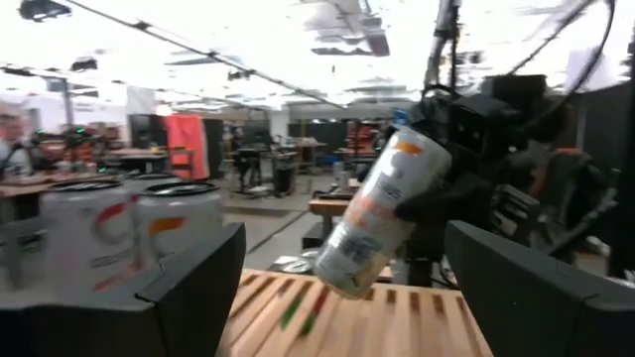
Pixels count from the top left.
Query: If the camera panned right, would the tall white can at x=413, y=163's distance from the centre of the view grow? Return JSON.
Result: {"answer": "no"}
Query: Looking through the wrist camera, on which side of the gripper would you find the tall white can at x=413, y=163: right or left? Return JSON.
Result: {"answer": "right"}
